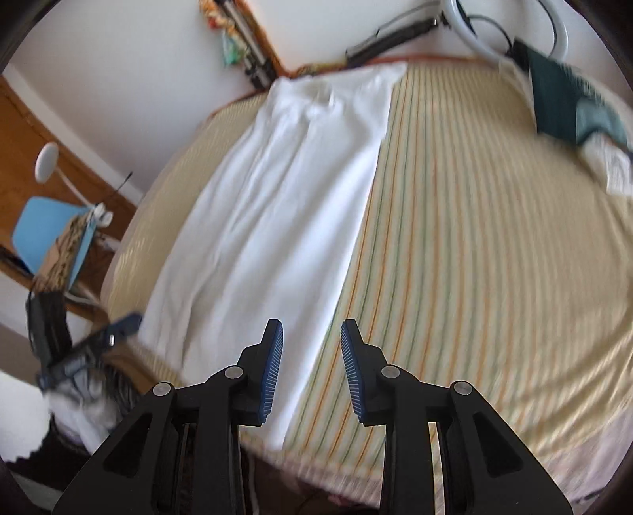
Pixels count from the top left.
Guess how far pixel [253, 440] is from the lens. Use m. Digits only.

0.150

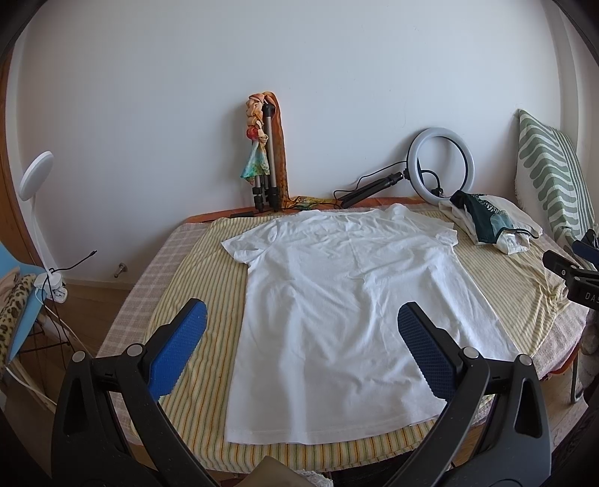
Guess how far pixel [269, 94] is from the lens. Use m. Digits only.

0.496

